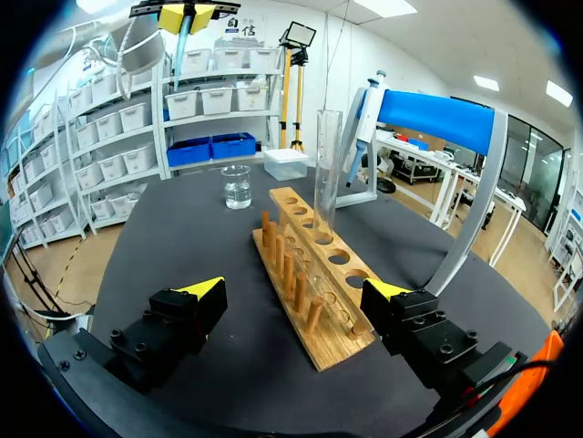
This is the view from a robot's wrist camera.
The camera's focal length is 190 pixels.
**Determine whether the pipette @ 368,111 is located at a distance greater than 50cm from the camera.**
No.

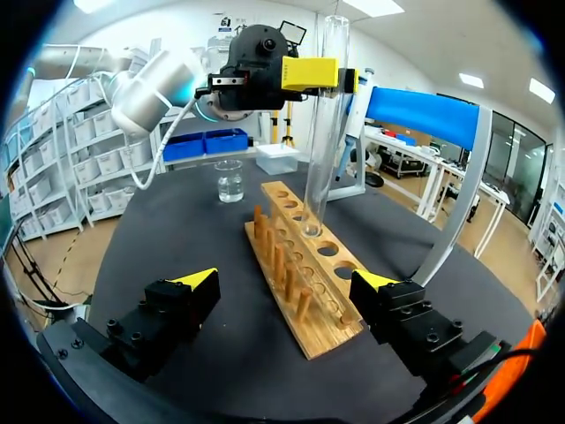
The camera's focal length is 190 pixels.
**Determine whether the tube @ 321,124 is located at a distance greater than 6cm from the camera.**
Yes.

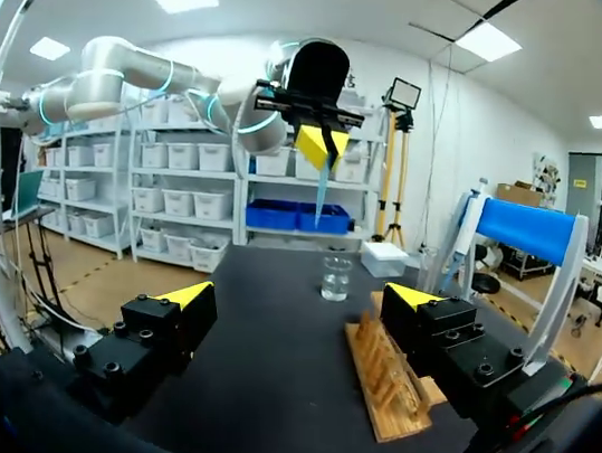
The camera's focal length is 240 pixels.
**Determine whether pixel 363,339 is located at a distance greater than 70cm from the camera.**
No.

